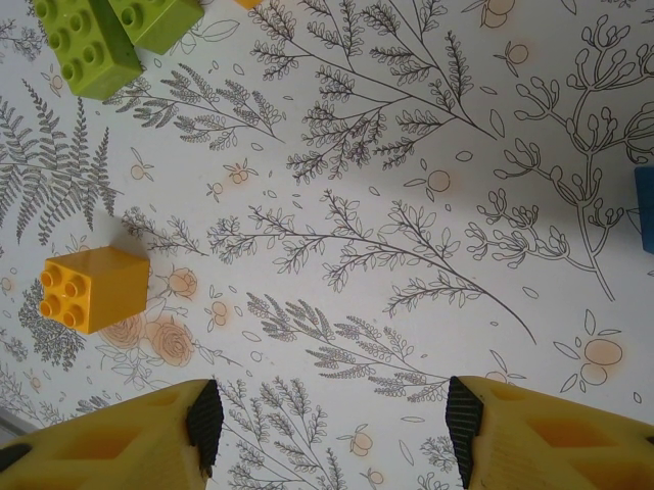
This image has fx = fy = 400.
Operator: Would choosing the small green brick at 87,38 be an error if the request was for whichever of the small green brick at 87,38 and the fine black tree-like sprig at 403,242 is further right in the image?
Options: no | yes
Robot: yes
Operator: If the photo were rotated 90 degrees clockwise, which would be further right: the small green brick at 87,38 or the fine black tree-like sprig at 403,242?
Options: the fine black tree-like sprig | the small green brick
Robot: the small green brick
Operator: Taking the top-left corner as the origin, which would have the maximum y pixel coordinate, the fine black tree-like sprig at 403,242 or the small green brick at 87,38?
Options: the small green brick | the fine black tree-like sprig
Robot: the fine black tree-like sprig
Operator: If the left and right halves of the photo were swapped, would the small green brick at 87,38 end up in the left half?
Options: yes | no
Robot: no
